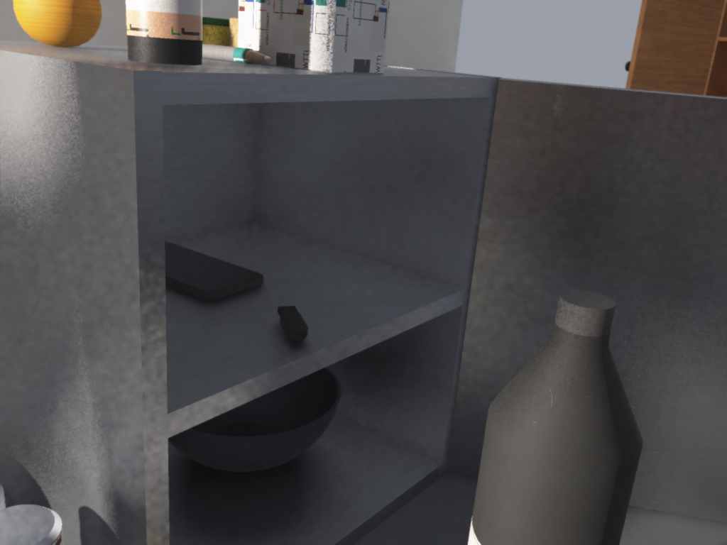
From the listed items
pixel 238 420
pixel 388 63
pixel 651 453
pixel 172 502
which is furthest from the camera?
pixel 388 63

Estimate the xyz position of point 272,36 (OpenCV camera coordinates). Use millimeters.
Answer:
(-66, -170, 498)

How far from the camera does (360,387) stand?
791mm

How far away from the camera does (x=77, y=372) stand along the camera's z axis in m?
0.444

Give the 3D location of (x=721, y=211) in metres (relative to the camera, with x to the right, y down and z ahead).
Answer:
(0.317, -0.054, 0.613)

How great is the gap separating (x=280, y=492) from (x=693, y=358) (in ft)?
1.360

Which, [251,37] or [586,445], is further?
[251,37]

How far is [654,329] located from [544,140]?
0.209 metres

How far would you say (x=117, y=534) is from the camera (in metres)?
0.454

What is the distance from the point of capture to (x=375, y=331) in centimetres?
57.1

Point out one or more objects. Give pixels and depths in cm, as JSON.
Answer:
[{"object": "bottle", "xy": [560, 440], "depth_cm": 37.0}, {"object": "phone", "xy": [206, 274], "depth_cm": 63.4}]

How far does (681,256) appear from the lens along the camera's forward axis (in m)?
0.632

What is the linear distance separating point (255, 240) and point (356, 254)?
0.116 meters

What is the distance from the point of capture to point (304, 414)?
0.771m

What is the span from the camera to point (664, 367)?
2.184 ft

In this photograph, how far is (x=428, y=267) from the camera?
69.6 centimetres

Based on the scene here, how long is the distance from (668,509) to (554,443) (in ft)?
1.395

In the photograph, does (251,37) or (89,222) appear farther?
(251,37)
